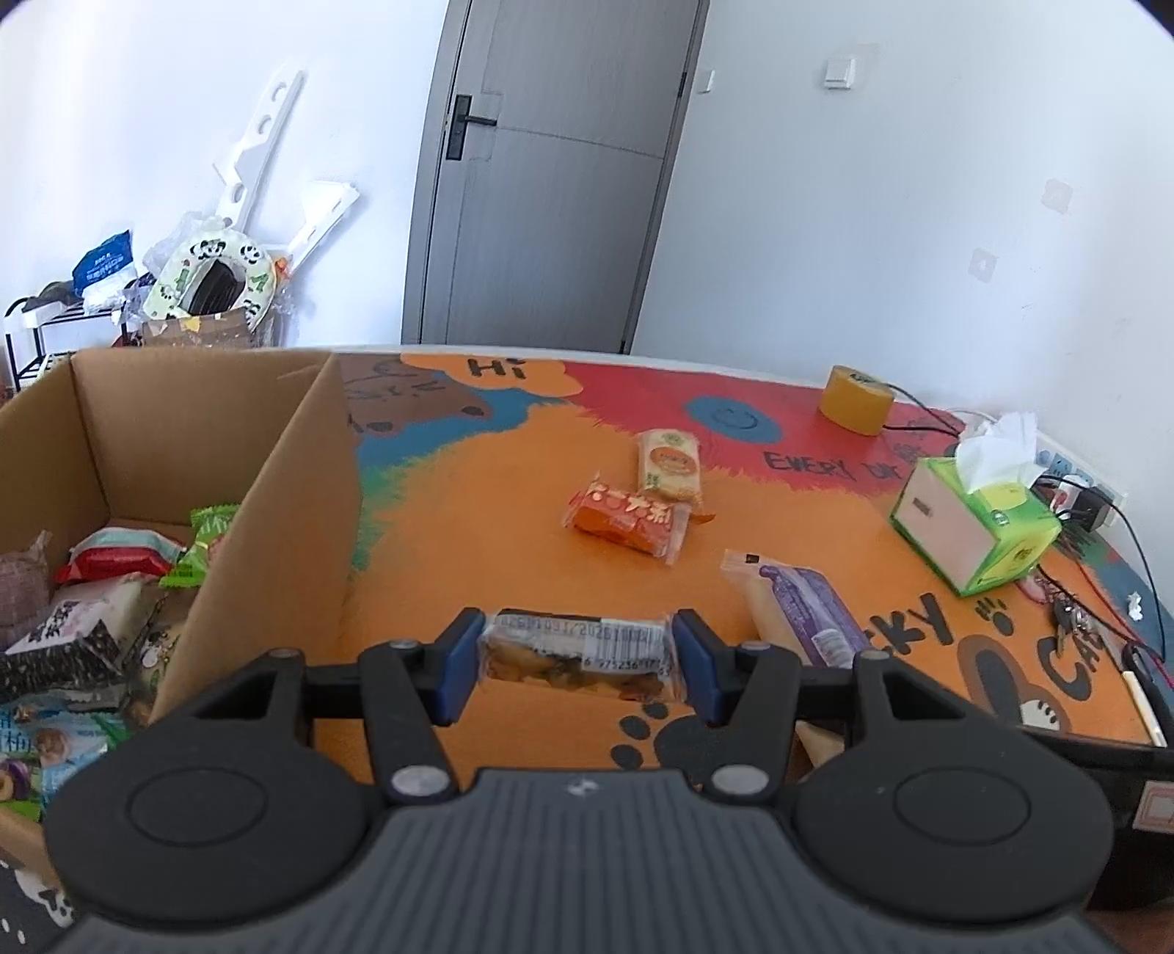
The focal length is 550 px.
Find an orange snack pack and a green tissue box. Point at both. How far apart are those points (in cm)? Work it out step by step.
Orange snack pack: pixel (628, 518), depth ≈ 28.5 cm
Green tissue box: pixel (976, 529), depth ≈ 29.5 cm
Offset in the image plane ≈ 24.0 cm
Depth offset = 29.5 − 28.5 = 1.0 cm
Distance = √(offset in the image plane² + depth offset²) = √(24.0² + 1.0²) = 24.0 cm
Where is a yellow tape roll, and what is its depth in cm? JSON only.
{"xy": [855, 401], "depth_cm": 51.2}
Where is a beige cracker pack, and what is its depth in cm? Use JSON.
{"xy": [668, 467], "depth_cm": 32.9}
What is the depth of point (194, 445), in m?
0.202
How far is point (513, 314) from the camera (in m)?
1.853
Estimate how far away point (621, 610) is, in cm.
25.6
